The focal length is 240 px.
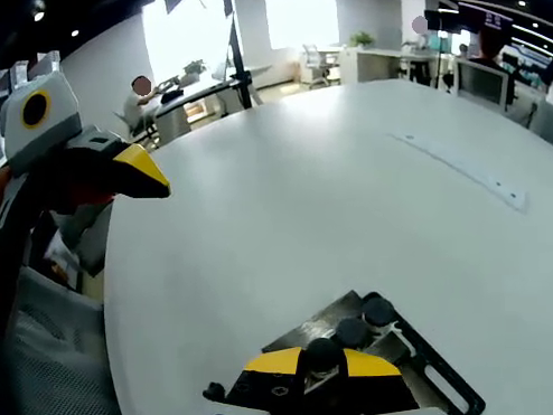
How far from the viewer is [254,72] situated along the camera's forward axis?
1.84 meters

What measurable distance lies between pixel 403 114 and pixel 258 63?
4.39 metres

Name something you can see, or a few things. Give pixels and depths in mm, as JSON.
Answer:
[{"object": "dark rubber stopper", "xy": [324, 351], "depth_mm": 109}]

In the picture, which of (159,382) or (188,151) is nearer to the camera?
(159,382)

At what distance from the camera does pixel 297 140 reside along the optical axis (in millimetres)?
466

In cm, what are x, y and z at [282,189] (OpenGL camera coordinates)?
(0.9, 2.6, -34.4)

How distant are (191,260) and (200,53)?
14.345 ft

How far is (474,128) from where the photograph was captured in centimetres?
44.6

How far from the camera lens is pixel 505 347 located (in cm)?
10.9

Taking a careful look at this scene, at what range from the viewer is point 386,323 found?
0.12 metres

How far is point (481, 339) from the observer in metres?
0.13

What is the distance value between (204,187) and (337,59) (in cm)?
426.7

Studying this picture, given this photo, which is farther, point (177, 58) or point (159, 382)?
point (177, 58)

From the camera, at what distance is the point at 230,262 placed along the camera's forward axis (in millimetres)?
260

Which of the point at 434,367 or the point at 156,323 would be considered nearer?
the point at 434,367

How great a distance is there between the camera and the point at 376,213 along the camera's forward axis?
0.894ft

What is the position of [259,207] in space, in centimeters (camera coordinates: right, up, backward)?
(-2.4, 0.0, -32.3)

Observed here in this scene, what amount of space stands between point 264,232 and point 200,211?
0.392 feet
